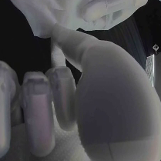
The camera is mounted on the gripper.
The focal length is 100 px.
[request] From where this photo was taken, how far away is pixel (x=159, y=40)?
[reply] 7.3 ft.
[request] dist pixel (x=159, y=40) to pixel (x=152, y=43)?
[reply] 0.7 ft.
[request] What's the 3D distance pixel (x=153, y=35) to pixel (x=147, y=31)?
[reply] 0.6 ft.
